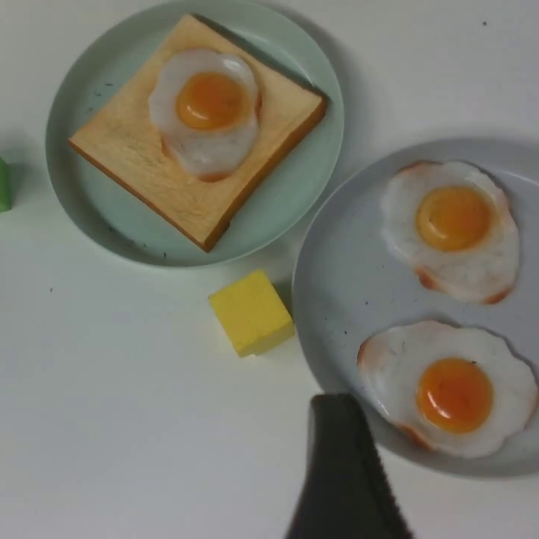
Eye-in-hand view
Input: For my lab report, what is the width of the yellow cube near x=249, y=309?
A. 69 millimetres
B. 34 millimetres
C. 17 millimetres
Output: B
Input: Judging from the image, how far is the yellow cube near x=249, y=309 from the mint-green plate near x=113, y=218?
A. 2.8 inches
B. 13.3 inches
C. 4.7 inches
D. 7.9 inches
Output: C
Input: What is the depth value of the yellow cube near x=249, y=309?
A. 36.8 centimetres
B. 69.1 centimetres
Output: A
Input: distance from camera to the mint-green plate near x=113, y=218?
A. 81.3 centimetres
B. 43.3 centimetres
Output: B
